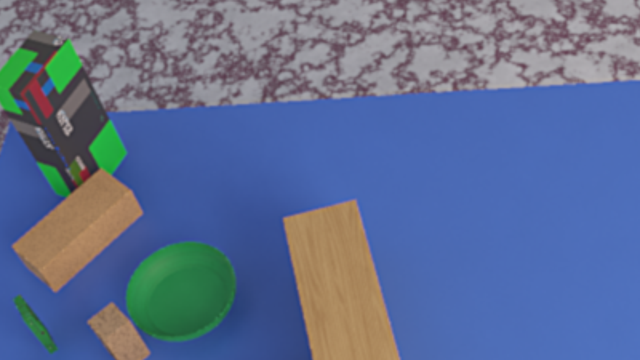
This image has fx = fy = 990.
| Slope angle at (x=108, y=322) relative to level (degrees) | 0 |
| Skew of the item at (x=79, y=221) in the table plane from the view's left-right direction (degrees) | 47 |
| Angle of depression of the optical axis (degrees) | 51 |
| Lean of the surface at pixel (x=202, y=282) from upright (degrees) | 90 |
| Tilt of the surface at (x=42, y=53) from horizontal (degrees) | 0 |
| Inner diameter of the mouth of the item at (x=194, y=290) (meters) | 0.12 |
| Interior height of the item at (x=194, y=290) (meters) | 0.03 |
